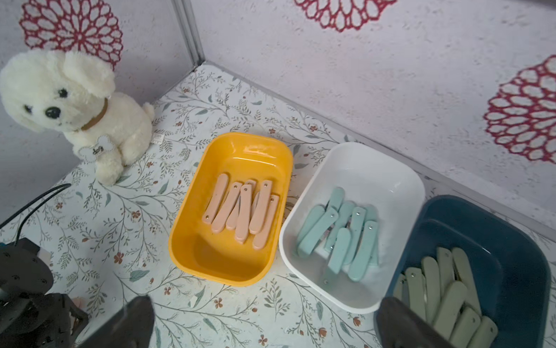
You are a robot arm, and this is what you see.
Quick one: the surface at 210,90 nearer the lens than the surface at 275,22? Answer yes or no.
no

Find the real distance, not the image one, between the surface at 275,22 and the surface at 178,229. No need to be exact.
419 millimetres

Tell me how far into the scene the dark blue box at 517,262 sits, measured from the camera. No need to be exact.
374 millimetres

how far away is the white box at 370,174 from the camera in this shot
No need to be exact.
469 millimetres

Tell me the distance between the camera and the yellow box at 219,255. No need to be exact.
405 millimetres

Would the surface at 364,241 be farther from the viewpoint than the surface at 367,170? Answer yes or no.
no

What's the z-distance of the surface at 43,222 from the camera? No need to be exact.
434 millimetres

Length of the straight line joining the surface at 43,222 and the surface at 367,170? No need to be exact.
632 millimetres

